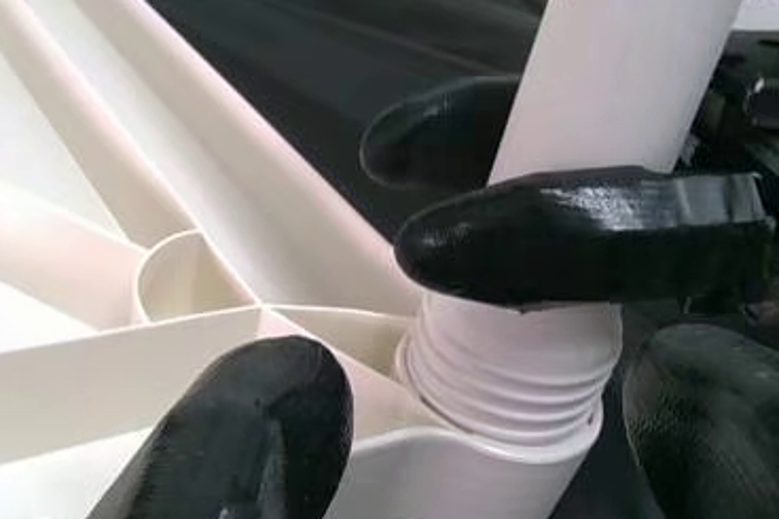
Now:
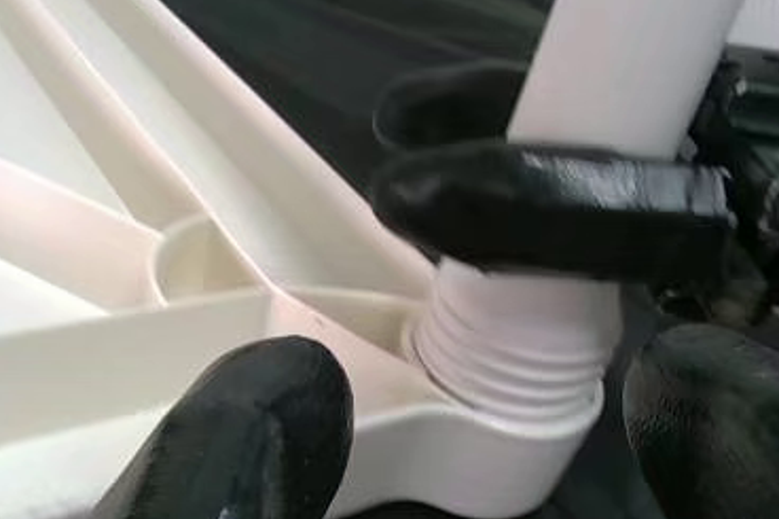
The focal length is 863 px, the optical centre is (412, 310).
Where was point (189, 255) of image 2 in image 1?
[177, 272]
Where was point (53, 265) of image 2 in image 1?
[39, 282]
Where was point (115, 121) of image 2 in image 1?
[106, 134]
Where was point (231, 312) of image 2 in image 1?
[219, 330]
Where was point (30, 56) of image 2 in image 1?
[22, 67]
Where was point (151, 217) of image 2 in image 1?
[140, 233]
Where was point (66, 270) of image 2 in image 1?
[52, 286]
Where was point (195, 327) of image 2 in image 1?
[182, 347]
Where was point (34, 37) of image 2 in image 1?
[27, 48]
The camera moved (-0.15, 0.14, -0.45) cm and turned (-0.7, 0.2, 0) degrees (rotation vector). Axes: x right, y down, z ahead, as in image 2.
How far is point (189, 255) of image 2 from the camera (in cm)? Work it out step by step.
Same point in image 1: (177, 272)
Lens distortion: small
Corrected for the turn = (177, 272) rotated by (0.7, -0.2, 0) degrees = (174, 261)
Parallax in x = 174 − 189 = -15 px
Pixels from centre = 174 − 412 = -238 px
Depth = (focal length × move right − pixels from centre × move ahead) / parallax = (863 × (-0.15) − (-238) × (-0.45)) / (-15) = (-129.45 − 107.1) / (-15) = -236.55 / (-15) = 15.8 cm
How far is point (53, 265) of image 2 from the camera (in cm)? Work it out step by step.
Same point in image 1: (39, 282)
Lens distortion: small
Corrected for the turn = (39, 282) rotated by (0.7, -0.2, 0) degrees = (35, 271)
Parallax in x = 35 − 53 = -18 px
Pixels from centre = 35 − 412 = -377 px
Depth = (focal length × move right − pixels from centre × move ahead) / parallax = (863 × (-0.15) − (-377) × (-0.45)) / (-18) = (-129.45 − 169.65) / (-18) = -299.1 / (-18) = 16.6 cm
